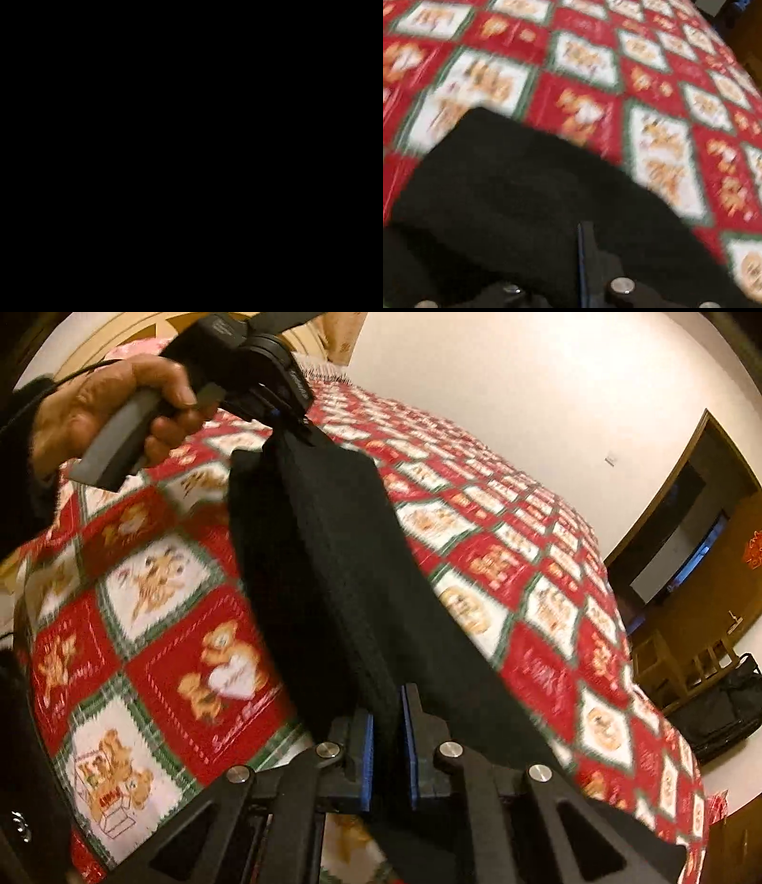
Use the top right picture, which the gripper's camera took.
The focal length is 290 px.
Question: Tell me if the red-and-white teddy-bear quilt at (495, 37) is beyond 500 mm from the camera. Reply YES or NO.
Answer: NO

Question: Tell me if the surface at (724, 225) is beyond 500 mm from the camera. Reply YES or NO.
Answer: NO

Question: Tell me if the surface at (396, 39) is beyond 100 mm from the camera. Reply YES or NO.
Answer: YES

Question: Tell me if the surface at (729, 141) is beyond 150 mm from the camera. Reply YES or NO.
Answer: YES

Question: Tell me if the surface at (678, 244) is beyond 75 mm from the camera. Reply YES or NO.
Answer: YES

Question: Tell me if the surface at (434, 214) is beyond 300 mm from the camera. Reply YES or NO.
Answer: NO

